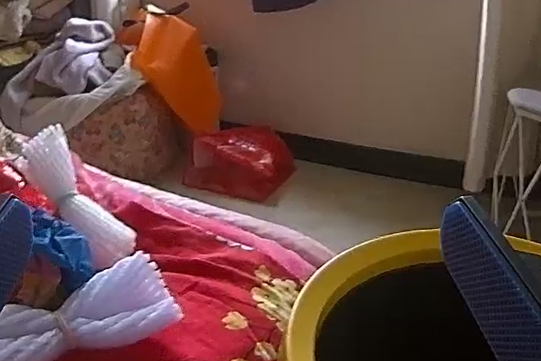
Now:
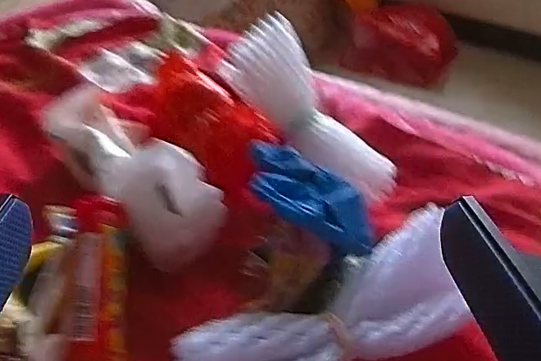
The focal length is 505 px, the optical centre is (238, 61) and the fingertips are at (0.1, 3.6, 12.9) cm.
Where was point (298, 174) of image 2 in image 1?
[42, 222]
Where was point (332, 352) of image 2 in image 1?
[54, 334]
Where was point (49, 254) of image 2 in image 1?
out of view
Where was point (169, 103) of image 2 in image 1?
out of view
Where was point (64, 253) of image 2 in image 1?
out of view
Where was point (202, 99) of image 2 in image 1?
[3, 183]
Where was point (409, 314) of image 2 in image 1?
[113, 317]
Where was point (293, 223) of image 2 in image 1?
[34, 251]
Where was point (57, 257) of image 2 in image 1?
out of view
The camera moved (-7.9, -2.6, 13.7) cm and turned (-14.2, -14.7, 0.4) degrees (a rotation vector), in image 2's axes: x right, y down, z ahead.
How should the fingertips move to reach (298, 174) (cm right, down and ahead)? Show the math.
Match in image 1: (42, 222)
Lens distortion: too large to triangulate
Depth: about 23.5 cm
Right of the camera: about 2.9 cm
Down from the camera: about 5.4 cm
From the fingertips = (right, down, depth) - fingertips = (2.9, 5.4, 23.5) - (0.1, 3.6, 12.9) = (2.8, 1.8, 10.6) cm
Would closing now pinch that exact spot? no
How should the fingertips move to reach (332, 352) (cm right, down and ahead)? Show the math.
Match in image 1: (54, 334)
Lens distortion: too large to triangulate
Depth: about 18.8 cm
Right of the camera: about 4.0 cm
Down from the camera: about 12.5 cm
From the fingertips = (right, down, depth) - fingertips = (4.0, 12.5, 18.8) - (0.1, 3.6, 12.9) = (3.9, 8.9, 5.9) cm
Would closing now pinch that exact spot? no
